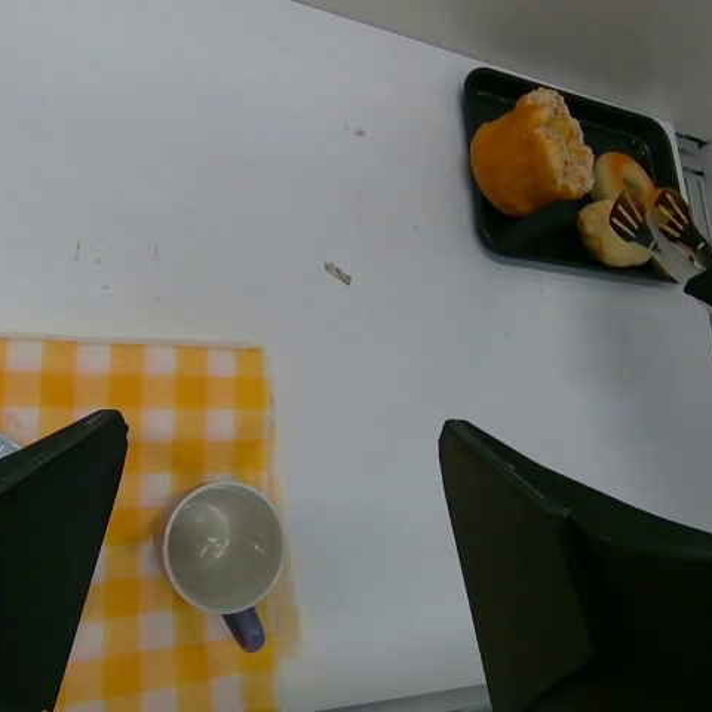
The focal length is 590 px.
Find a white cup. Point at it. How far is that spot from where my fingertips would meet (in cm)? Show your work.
Where the fingertips would meet: at (278, 426), depth ≈ 14.9 cm
White cup: at (221, 552), depth ≈ 42.9 cm
Ahead = object depth − fingertip depth = 42.9 − 14.9 = 28.0 cm
Right of the fingertips ≈ -5.4 cm
Down from the fingertips ≈ 12.4 cm
Distance = √(ahead² + right² + down²) = √(28.0² + (-5.4)² + 12.4²) = 31.1 cm
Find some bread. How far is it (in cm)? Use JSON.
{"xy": [531, 159], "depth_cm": 59.4}
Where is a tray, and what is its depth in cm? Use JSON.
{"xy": [545, 236], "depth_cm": 69.0}
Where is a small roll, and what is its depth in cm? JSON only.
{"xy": [617, 171], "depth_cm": 72.7}
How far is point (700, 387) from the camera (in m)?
0.74
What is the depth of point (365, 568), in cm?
51.5
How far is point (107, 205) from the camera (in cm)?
50.0
